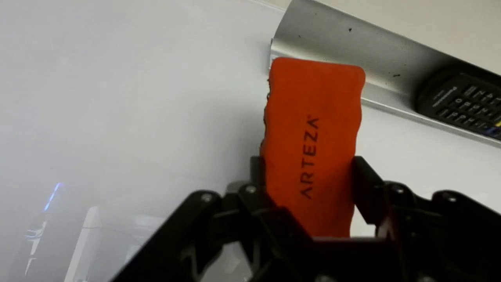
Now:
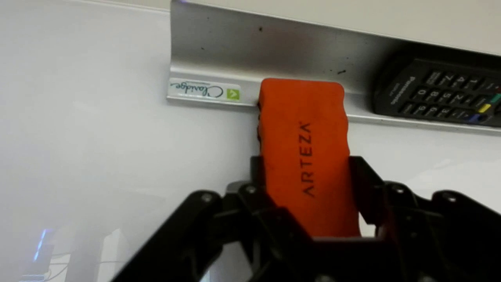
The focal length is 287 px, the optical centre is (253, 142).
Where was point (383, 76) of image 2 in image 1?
[429, 84]
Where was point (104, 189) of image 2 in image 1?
[217, 130]
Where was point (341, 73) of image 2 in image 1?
[396, 76]
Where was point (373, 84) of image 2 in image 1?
[417, 90]
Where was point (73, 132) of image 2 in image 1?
[193, 83]
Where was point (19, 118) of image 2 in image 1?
[155, 65]
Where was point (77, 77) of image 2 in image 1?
[195, 42]
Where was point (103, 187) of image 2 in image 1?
[216, 128]
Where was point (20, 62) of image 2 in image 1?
[154, 22]
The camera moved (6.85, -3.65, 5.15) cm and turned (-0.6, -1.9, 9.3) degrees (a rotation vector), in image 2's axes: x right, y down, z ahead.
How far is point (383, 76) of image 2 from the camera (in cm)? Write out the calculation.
Same point in image 1: (429, 84)
Lens distortion: small
Corrected for the turn = (429, 84) rotated by (0.6, 1.9, -9.3) degrees = (431, 50)
Shift in x = 431 - 383 = 48 px
Pixels from centre = 431 - 253 = 178 px
Depth = (focal length · move right - pixels from centre · move ahead) / shift = (287 · 6.85 - 178 · 5.15) / 48 = (1965.95 - 916.7) / 48 = 1049.25 / 48 = 21.9 cm
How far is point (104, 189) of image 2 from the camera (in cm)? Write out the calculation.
Same point in image 1: (217, 130)
Lens distortion: small
Corrected for the turn = (217, 130) rotated by (0.6, 1.9, -9.3) degrees = (225, 132)
Shift in x = 225 - 104 = 121 px
Pixels from centre = 225 - 253 = -28 px
Depth = (focal length · move right - pixels from centre · move ahead) / shift = (287 · 6.85 - (-28) · 5.15) / 121 = (1965.95 - (-144.2)) / 121 = 2110.15 / 121 = 17.4 cm
